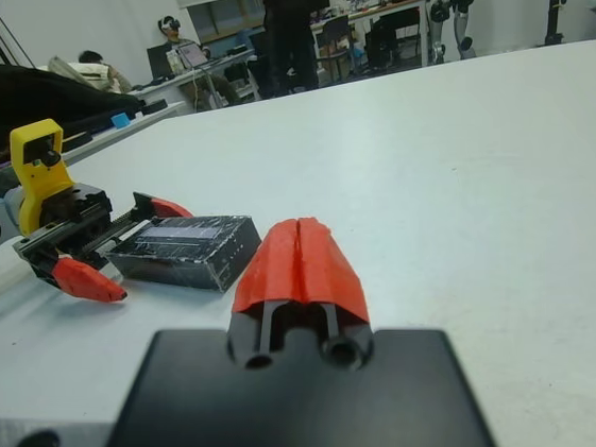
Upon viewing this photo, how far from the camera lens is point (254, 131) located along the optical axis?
1.896 ft

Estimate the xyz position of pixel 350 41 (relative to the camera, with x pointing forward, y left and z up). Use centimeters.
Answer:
(352.9, -54.4, 189.0)

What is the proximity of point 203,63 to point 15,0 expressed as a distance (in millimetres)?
1406

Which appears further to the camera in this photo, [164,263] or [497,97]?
[497,97]

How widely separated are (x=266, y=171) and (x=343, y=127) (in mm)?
143

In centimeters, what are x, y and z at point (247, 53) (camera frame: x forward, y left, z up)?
(353.3, 53.8, 177.9)

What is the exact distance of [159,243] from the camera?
23.6 centimetres

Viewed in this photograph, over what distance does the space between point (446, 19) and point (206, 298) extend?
9.732 feet

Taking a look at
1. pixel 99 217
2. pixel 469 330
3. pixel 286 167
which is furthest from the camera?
pixel 286 167

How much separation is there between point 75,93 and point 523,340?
1441 mm

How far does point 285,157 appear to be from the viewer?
416mm

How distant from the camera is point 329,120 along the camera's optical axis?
50.4cm

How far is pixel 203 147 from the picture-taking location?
1.900ft

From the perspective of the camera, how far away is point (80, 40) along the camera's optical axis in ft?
8.63

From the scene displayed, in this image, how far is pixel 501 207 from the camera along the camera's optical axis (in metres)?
0.21

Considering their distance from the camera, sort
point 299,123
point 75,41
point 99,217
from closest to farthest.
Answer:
point 99,217 → point 299,123 → point 75,41

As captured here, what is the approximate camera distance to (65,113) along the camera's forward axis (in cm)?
114.0

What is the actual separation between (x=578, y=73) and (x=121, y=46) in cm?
341.0

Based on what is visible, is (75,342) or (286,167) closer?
(75,342)

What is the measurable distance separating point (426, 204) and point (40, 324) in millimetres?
303

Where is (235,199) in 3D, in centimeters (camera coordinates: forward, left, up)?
(34.1, 6.7, 2.5)

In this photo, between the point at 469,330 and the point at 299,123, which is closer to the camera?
the point at 469,330

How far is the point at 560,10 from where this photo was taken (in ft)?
7.80
